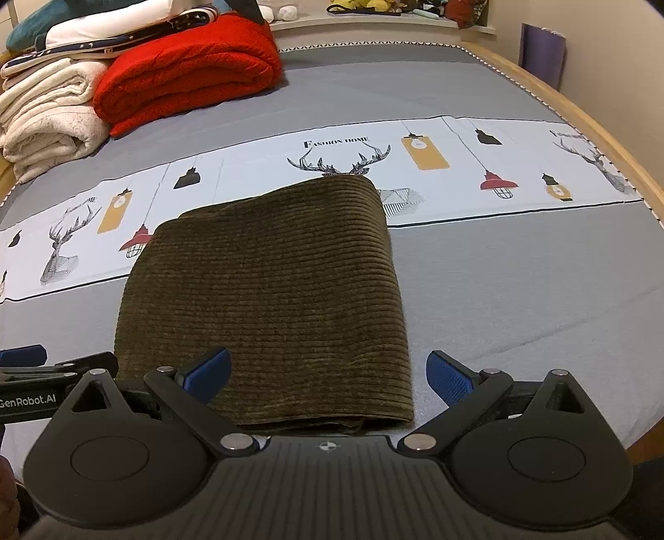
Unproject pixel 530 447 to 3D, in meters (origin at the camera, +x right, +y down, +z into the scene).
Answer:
(0.042, 0.036, 0.049)

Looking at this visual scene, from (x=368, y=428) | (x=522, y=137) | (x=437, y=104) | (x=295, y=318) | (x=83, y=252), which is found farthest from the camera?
(x=437, y=104)

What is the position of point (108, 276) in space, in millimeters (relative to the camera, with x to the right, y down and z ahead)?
(-349, -4, 406)

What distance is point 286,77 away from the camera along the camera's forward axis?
83.8cm

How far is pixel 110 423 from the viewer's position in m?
0.05

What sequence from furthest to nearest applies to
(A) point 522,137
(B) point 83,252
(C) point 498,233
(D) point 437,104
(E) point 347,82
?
(E) point 347,82 > (D) point 437,104 > (A) point 522,137 > (B) point 83,252 > (C) point 498,233

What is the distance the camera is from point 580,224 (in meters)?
0.39

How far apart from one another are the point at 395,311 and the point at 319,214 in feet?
0.43

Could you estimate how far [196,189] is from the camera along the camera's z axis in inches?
20.02

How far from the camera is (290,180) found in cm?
49.2

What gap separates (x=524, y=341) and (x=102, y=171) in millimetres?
953

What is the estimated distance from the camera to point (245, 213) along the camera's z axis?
1.135ft

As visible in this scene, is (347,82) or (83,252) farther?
(347,82)

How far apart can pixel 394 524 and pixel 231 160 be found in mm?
614

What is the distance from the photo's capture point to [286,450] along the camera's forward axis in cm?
5.5

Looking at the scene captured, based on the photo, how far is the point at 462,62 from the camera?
35.15 inches

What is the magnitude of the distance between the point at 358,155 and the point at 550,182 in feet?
1.19

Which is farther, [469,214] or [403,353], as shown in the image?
[469,214]

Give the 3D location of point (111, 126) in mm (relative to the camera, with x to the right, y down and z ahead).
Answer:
(-708, -497, 738)

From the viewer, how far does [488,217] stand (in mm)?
409

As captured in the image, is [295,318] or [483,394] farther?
[295,318]

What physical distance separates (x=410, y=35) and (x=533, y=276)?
125.4cm

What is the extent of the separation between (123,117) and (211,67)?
333mm
